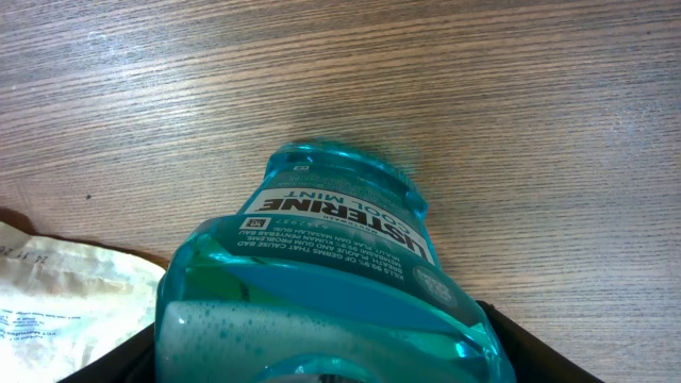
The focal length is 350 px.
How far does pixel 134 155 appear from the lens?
7.65 inches

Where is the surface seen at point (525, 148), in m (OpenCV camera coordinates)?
(0.097, -0.022, 0.177)

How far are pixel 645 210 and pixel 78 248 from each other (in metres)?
0.327

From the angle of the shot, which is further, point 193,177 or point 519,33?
point 193,177

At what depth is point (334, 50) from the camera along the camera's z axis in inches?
6.63

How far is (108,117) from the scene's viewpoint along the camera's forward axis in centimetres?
18.8

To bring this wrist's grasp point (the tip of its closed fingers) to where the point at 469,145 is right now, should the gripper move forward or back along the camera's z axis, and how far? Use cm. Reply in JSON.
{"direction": "forward", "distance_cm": 8.4}

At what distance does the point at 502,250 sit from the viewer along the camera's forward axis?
19.7cm

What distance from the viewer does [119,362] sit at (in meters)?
0.061

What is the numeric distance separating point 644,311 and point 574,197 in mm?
90

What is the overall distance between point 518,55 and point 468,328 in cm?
14.7

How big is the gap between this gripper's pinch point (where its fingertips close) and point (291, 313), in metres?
0.038

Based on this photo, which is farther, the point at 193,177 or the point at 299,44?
the point at 193,177

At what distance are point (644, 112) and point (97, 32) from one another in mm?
275

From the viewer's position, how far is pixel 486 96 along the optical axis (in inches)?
6.70

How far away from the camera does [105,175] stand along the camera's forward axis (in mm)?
200

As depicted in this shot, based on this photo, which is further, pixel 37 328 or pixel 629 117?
pixel 37 328

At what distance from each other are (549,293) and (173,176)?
230 mm

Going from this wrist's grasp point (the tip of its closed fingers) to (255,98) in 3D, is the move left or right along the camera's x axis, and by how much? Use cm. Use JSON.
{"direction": "left", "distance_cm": 4.2}

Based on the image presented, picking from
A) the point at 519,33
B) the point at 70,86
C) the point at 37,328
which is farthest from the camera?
the point at 37,328

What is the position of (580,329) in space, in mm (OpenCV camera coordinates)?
(150, 85, 210)

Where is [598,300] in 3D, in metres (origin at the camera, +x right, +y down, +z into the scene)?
(0.155, 0.065, 0.203)

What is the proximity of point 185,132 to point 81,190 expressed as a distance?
79mm

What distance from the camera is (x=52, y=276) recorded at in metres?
0.204

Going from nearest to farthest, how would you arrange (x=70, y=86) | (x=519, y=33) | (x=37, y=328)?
(x=519, y=33) → (x=70, y=86) → (x=37, y=328)

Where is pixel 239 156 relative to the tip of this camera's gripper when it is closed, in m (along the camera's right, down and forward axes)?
(-0.053, -0.053, 0.095)

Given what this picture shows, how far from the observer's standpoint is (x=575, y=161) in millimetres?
177
